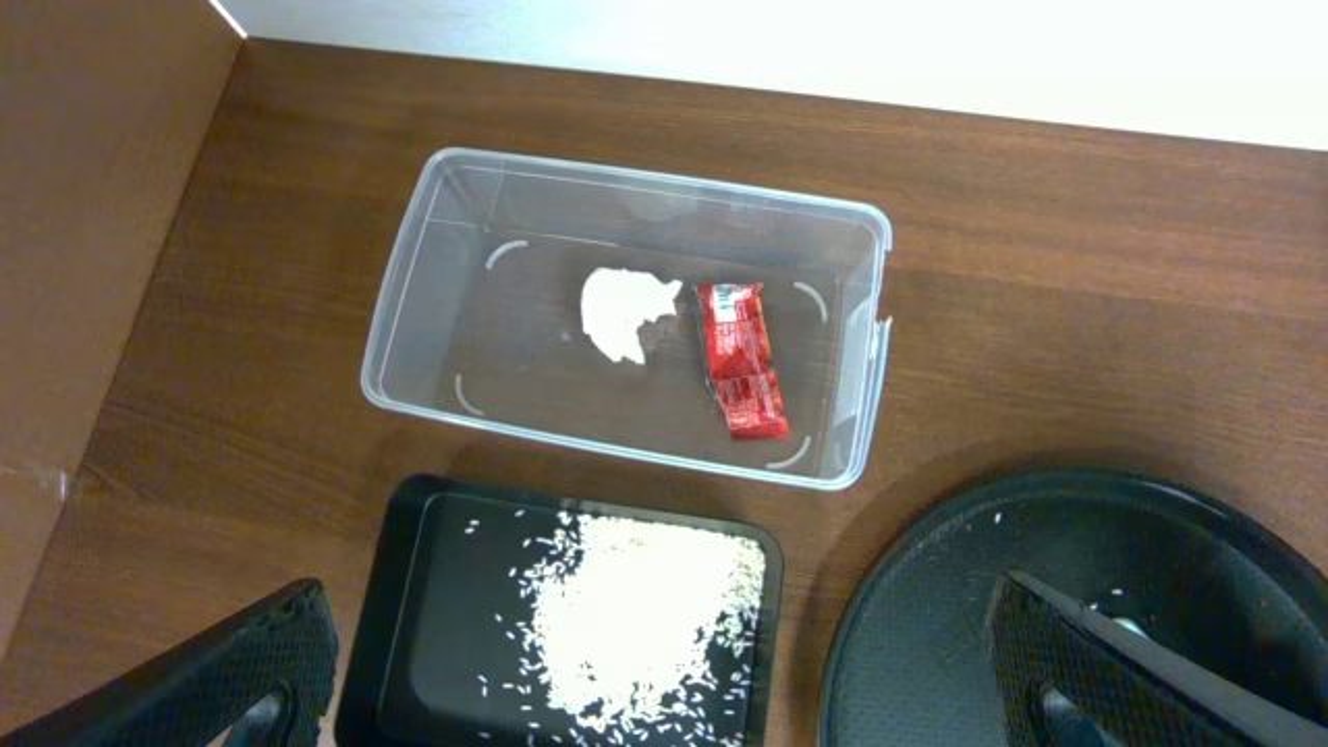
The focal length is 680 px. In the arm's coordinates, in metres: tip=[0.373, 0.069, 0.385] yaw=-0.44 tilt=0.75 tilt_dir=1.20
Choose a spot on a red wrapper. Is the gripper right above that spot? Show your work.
Red wrapper: at (739, 372)
Going straight down, the gripper lands at: (696, 582)
Error right in the image ≈ 0.032 m
Error up in the image ≈ 0.149 m
Image right, in the arm's axes = (cos(yaw), sin(yaw)) = (cos(-0.44), sin(-0.44)) = (0.905, -0.426)
Image up, in the arm's axes = (-sin(yaw), cos(yaw)) = (0.426, 0.905)
Move = error right × image right + error up × image up = 0.032 × (0.905, -0.426) + 0.149 × (0.426, 0.905) = (0.092, 0.121) m
Target = tip + move = (0.373, 0.069) + (0.092, 0.121) = (0.465, 0.190) m
Distance to move = √(0.092² + 0.121²) = 0.152 m
Lined up (within 0.02 m)? 0.152 ≥ 0.02, so no
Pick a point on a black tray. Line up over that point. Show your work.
Black tray: at (430, 642)
Going straight down, the gripper lands at: (696, 582)
Error right in the image ≈ -0.186 m
Error up in the image ≈ -0.043 m
Image right, in the arm's axes = (cos(yaw), sin(yaw)) = (cos(-0.44), sin(-0.44)) = (0.905, -0.426)
Image up, in the arm's axes = (-sin(yaw), cos(yaw)) = (0.426, 0.905)
Move = error right × image right + error up × image up = -0.186 × (0.905, -0.426) + (-0.043) × (0.426, 0.905) = (-0.187, 0.040) m
Target = tip + move = (0.373, 0.069) + (-0.187, 0.040) = (0.186, 0.109) m
Distance to move = √((-0.187)² + 0.040²) = 0.191 m
Lined up to begin with (within 0.02 m)? 0.191 ≥ 0.02, so no
